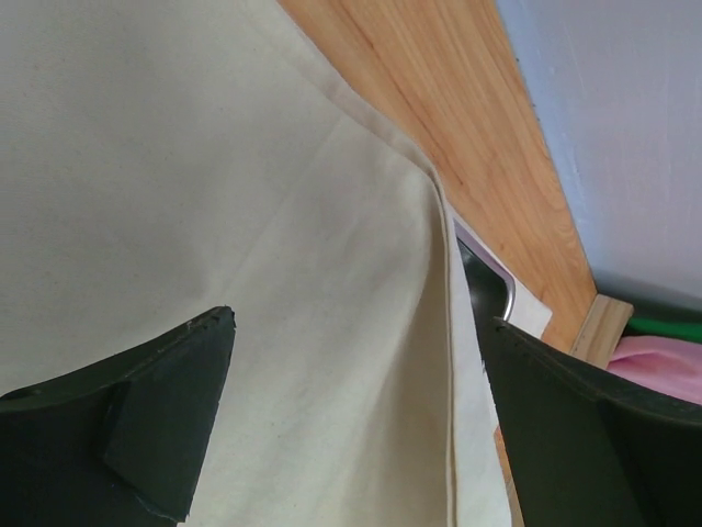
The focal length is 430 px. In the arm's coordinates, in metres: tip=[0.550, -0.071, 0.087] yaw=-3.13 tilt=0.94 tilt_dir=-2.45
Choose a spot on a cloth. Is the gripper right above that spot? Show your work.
Cloth: at (183, 176)
Going straight down, the gripper lands at: (250, 272)
Error right in the picture ≈ -0.026 m
Error up in the picture ≈ 0.045 m
Picture right, in the arm's axes = (cos(yaw), sin(yaw)) = (cos(-3.13), sin(-3.13)) = (-1.000, -0.012)
Picture up, in the arm's axes = (-sin(yaw), cos(yaw)) = (0.012, -1.000)
Move = error right * picture right + error up * picture up = -0.026 * (-1.000, -0.012) + 0.045 * (0.012, -1.000) = (0.027, -0.045) m
Target = tip + move = (0.550, -0.071) + (0.027, -0.045) = (0.577, -0.116) m
Distance to move = sqrt(0.027^2 + (-0.045)^2) = 0.052 m
Lined up (within 0.02 m)? 0.052 >= 0.02, so no
